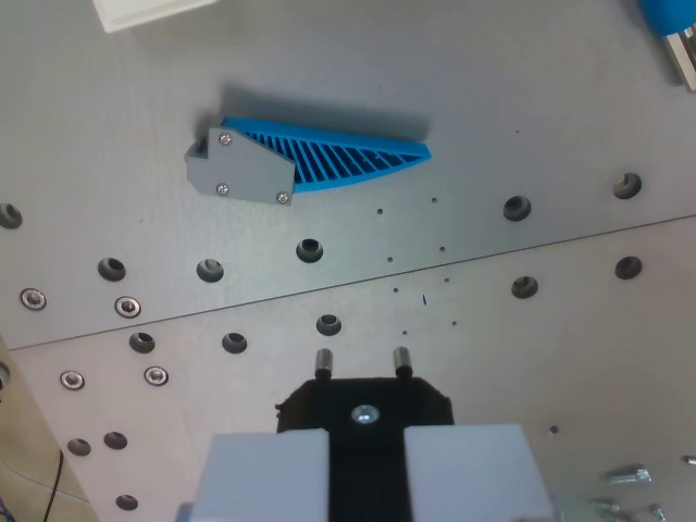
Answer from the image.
Input: What size is the grey bracket along its longest edge?
Output: about 6.2 cm
Input: Am I right that the grey bracket is wider than 1.5 cm?
Output: yep
